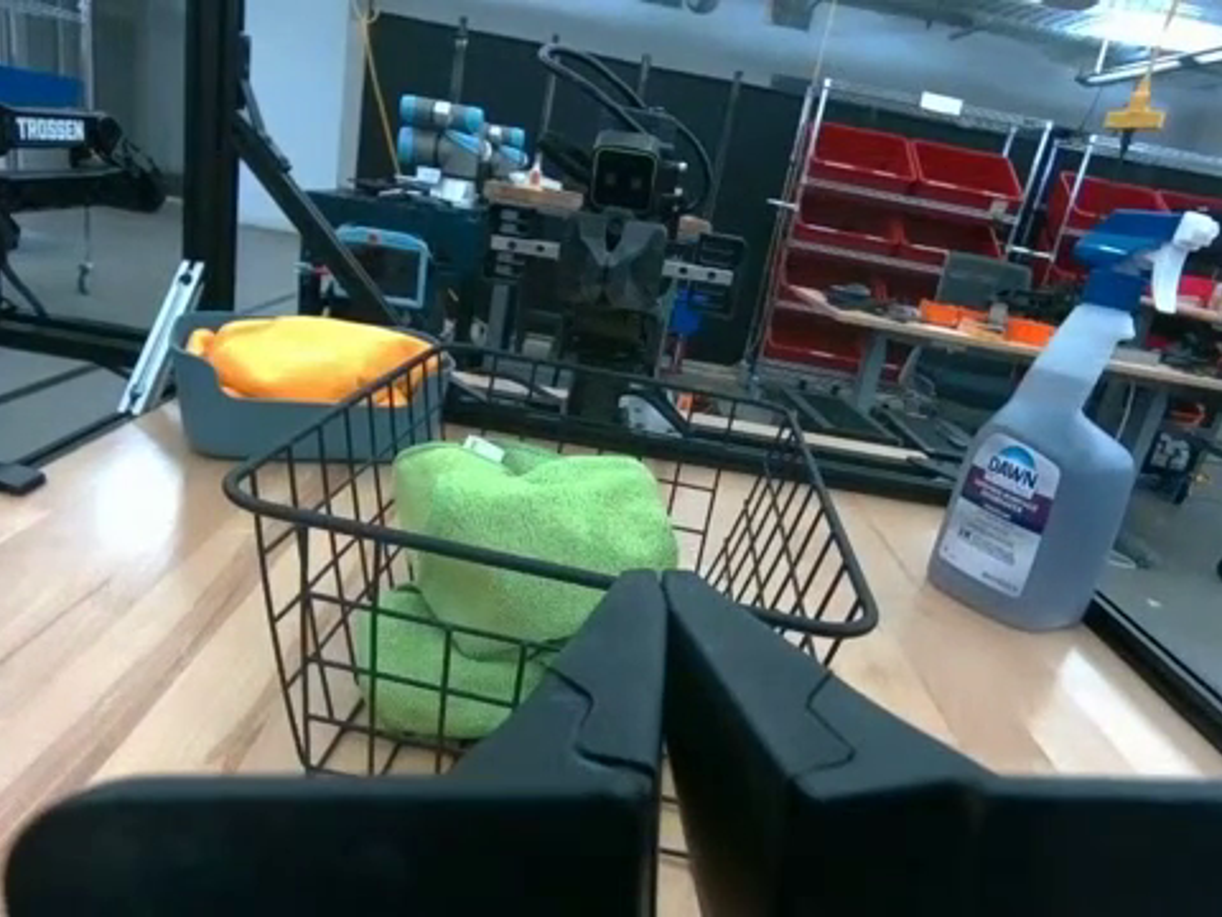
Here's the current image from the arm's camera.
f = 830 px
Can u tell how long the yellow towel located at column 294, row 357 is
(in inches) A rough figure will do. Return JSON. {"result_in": 6}
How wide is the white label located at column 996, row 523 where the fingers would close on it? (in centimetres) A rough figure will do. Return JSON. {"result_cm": 6}
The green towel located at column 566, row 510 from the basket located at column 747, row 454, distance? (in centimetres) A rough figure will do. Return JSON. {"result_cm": 42}
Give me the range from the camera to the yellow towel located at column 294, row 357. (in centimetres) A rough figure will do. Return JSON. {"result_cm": 59}
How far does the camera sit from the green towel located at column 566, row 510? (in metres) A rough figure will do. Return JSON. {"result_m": 0.35}
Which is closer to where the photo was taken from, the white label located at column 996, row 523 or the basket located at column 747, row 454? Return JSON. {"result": "white label"}
